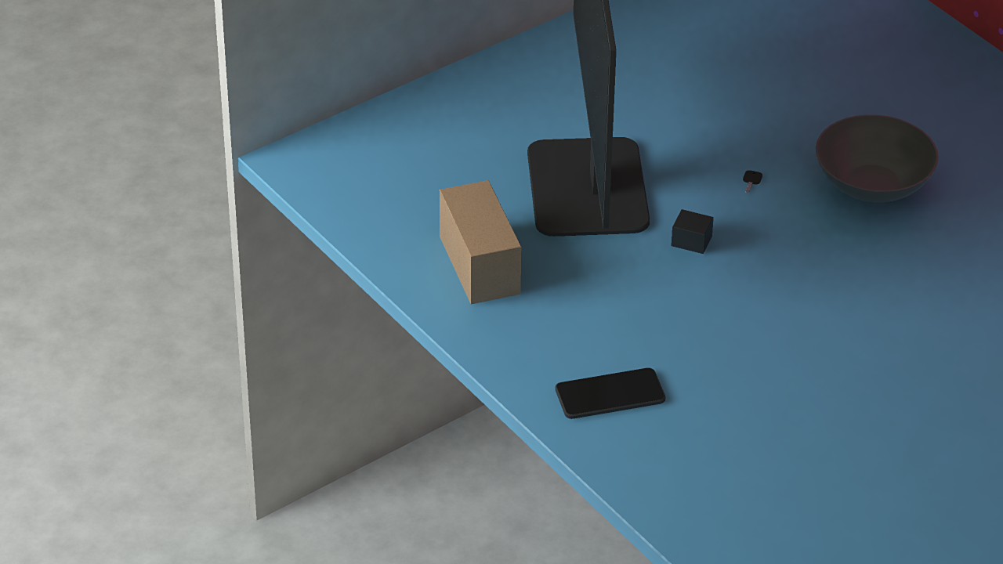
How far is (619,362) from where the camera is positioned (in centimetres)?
413.5

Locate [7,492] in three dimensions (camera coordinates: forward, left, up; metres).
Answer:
(5.033, 0.847, -0.361)

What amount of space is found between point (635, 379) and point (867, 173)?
1.931 ft

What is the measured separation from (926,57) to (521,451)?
1018 mm

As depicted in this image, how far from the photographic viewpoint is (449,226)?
13.968ft

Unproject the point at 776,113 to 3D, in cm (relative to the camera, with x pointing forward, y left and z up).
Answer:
(456.1, -42.7, 26.2)

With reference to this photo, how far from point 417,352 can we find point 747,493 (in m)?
1.17

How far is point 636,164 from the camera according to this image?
14.597 feet

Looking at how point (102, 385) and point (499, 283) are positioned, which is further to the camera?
point (102, 385)

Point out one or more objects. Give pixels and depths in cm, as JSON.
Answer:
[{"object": "bowl", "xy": [876, 157], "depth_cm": 447.0}, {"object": "phone", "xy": [610, 393], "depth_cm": 407.5}]

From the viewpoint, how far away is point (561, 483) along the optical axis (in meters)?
5.06

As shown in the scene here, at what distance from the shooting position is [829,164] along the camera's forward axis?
4434 mm

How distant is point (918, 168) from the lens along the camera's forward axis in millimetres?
4430

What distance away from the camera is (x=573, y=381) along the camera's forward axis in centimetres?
409.2

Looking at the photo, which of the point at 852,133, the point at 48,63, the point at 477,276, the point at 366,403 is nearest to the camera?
the point at 477,276

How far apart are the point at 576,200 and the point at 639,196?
0.311ft

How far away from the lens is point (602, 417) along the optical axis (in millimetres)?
4050

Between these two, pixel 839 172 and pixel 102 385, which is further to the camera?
pixel 102 385
